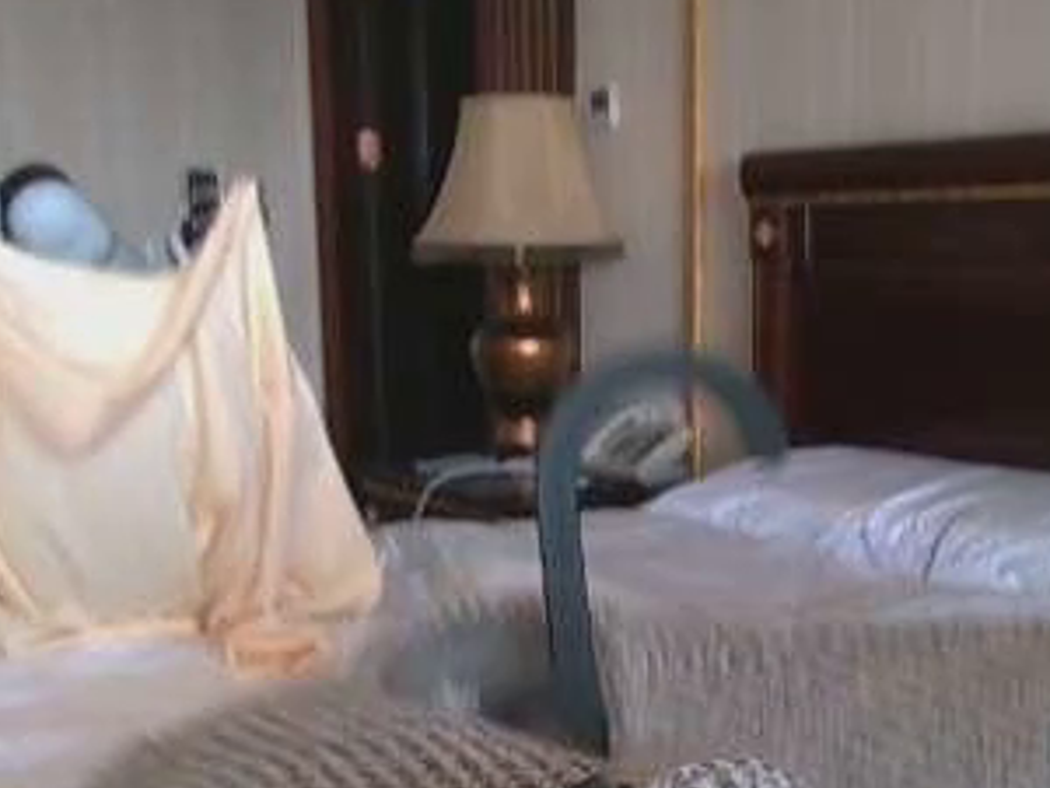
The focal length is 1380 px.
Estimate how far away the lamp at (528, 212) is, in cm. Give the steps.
True size ≈ 56.7 cm
Edges: (475, 366), (569, 98)
Size in pixels = √((569 - 475)² + (366 - 98)²) = 284 px
Depth = focal length × true size / size in pixels = 1380 × 56.7 / 284 = 275.5 cm
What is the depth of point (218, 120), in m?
3.743
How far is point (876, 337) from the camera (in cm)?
236.3
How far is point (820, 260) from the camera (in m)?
2.435
